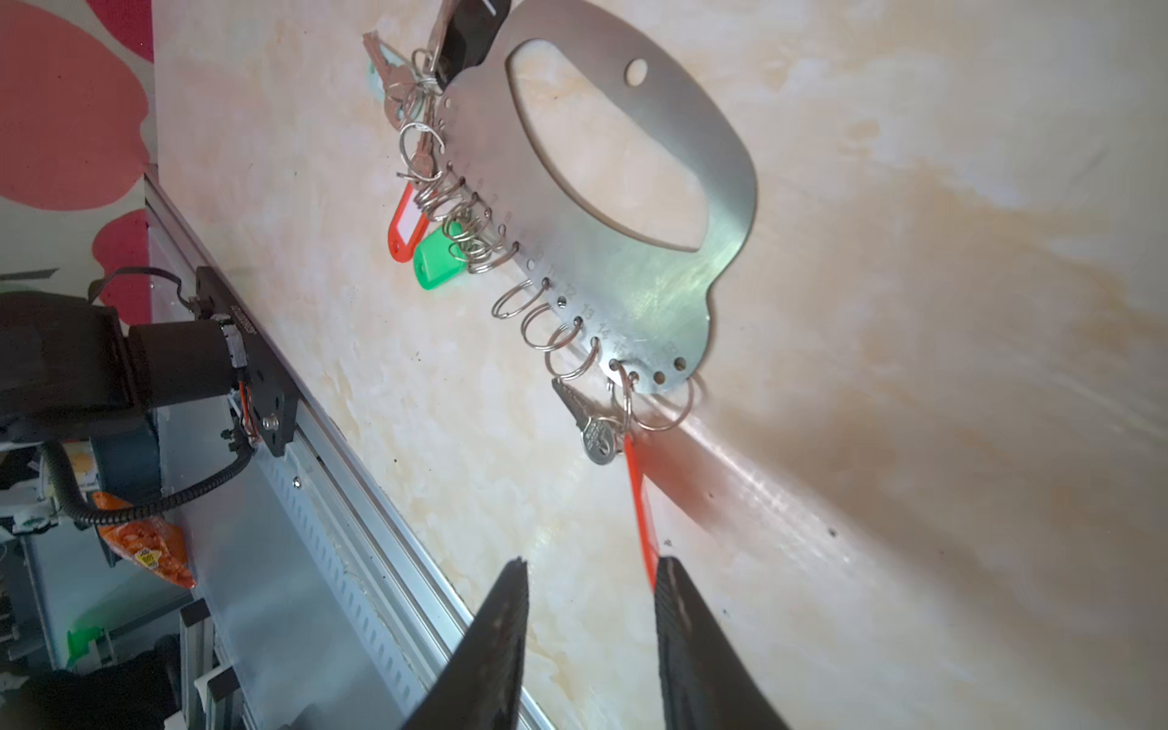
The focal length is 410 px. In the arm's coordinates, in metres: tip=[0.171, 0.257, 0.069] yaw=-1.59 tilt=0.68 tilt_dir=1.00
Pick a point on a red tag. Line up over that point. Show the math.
Red tag: pixel (643, 505)
Where the gripper would land: (680, 482)
Gap right in the image ≈ -0.014 m
Gap up in the image ≈ -0.011 m
Image right, in the arm's axes = (cos(yaw), sin(yaw)) = (cos(-1.59), sin(-1.59)) = (-0.019, -1.000)
Image up, in the arm's axes = (-sin(yaw), cos(yaw)) = (1.000, -0.019)
Move = gap right × image right + gap up × image up = -0.014 × (-0.019, -1.000) + (-0.011) × (1.000, -0.019) = (-0.011, 0.014) m
Target = tip + move = (0.171, 0.257) + (-0.011, 0.014) = (0.160, 0.271) m
Distance to move = √((-0.011)² + 0.014²) = 0.018 m
Lined up before moving (within 0.02 m)? 0.018 < 0.02, so yes
